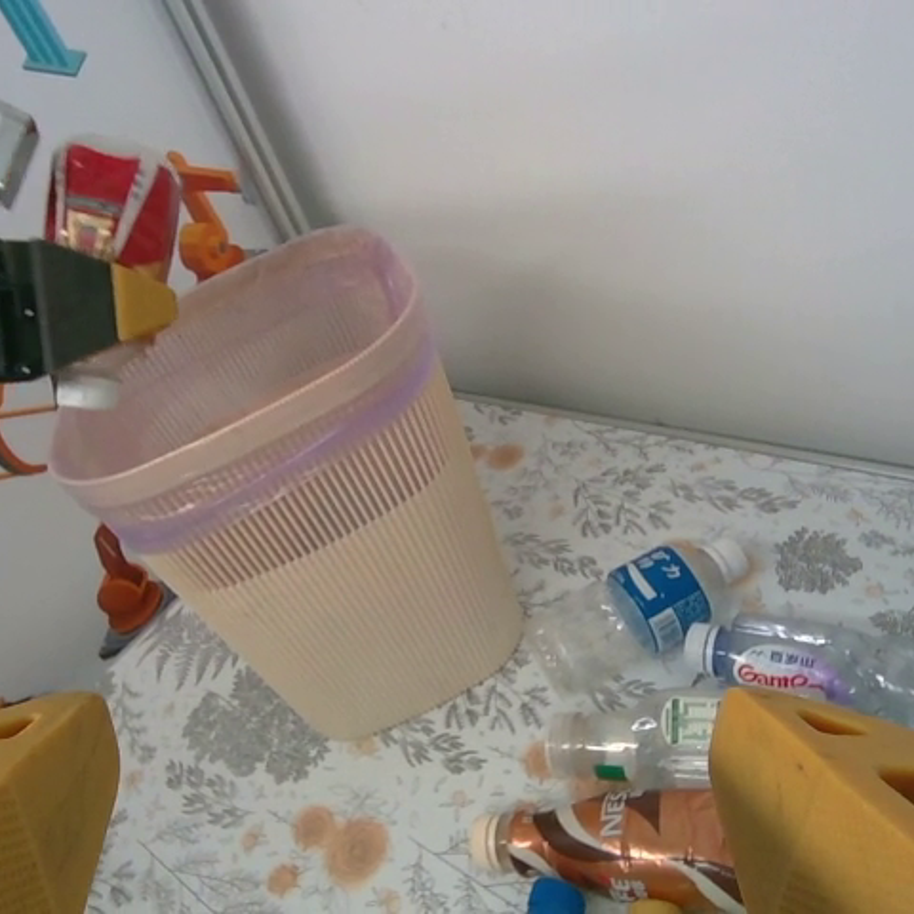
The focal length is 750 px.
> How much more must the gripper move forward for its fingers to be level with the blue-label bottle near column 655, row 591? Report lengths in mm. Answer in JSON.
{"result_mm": 345}
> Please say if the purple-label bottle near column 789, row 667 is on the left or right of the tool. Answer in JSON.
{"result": "right"}
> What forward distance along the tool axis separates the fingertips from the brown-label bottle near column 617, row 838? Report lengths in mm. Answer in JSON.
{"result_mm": 199}
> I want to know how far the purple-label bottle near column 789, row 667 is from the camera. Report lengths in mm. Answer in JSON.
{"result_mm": 440}
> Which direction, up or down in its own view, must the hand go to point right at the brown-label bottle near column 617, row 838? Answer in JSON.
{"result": "down"}
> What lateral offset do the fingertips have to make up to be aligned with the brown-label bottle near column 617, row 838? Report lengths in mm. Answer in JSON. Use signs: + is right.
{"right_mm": 111}
